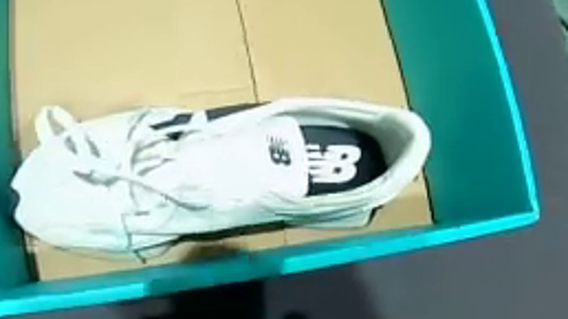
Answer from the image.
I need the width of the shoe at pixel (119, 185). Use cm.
7.9 centimetres

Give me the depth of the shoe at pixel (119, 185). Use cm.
28.4 centimetres

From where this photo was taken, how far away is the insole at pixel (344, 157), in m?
0.345 metres

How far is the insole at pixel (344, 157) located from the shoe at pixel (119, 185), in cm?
16.5 centimetres

